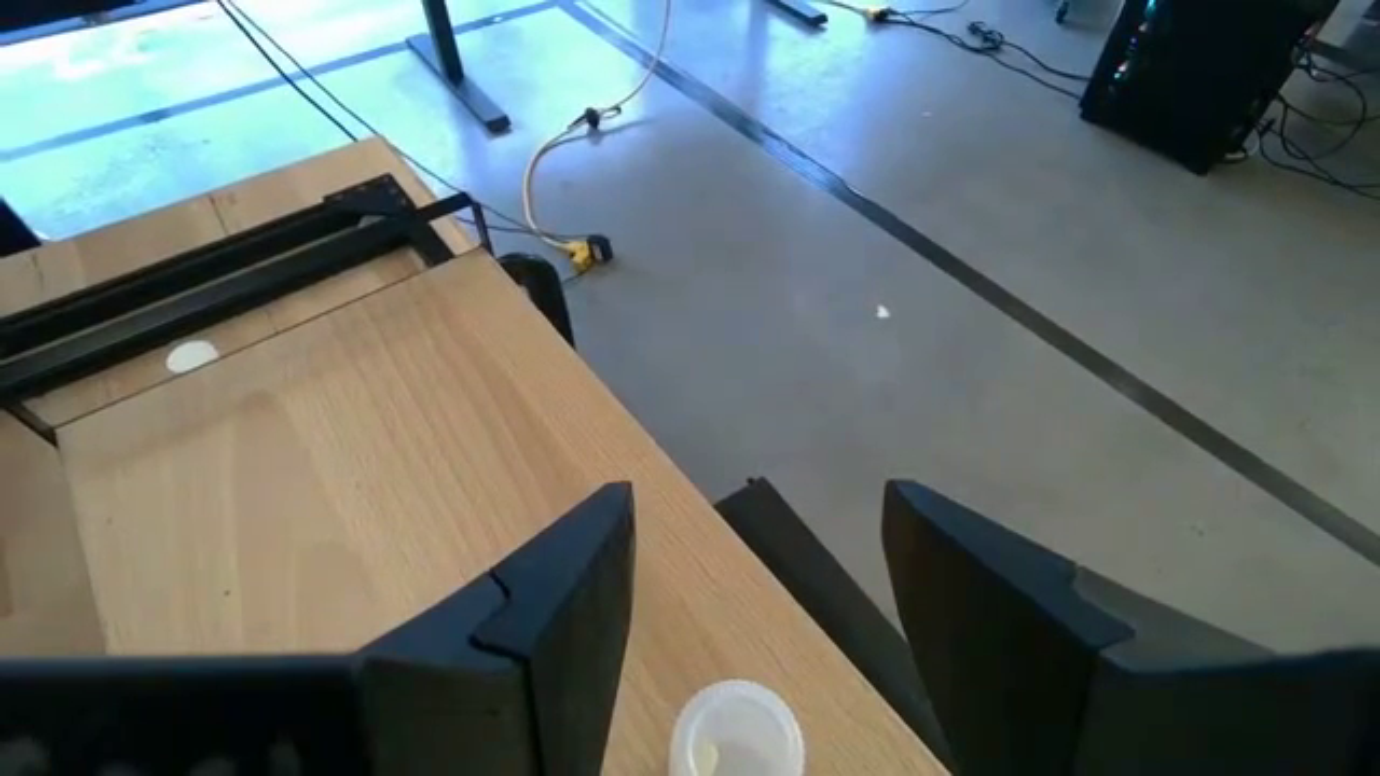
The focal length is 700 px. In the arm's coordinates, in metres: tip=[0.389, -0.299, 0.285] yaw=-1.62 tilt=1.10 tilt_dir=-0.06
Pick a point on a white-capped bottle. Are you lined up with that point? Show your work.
White-capped bottle: at (734, 729)
Spot straight below the gripper: (744, 694)
Error right in the image: about -0.003 m
Error up in the image: about -0.008 m
Image right, in the arm's axes = (cos(yaw), sin(yaw)) = (cos(-1.62), sin(-1.62)) = (-0.049, -0.999)
Image up, in the arm's axes = (-sin(yaw), cos(yaw)) = (0.999, -0.049)
Move = error right * image right + error up * image up = -0.003 * (-0.049, -0.999) + (-0.008) * (0.999, -0.049) = (-0.008, 0.003) m
New position = tip + move = (0.389, -0.299) + (-0.008, 0.003) = (0.381, -0.296) m
Length of the move = sqrt((-0.008)^2 + 0.003^2) = 0.009 m
Lined up (within 0.02 m)? 0.009 < 0.02, so yes
